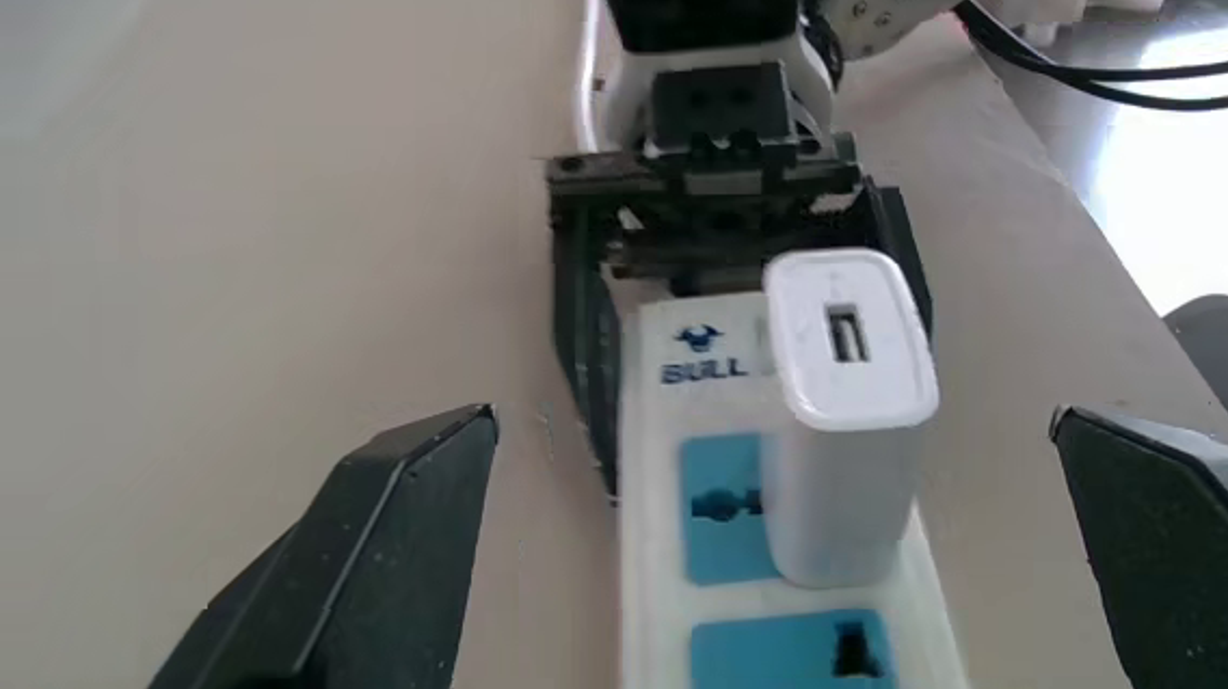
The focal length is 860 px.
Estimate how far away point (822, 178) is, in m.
0.225
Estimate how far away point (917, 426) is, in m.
0.129
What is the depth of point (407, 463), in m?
0.080
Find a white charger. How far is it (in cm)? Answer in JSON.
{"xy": [852, 355], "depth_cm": 13.8}
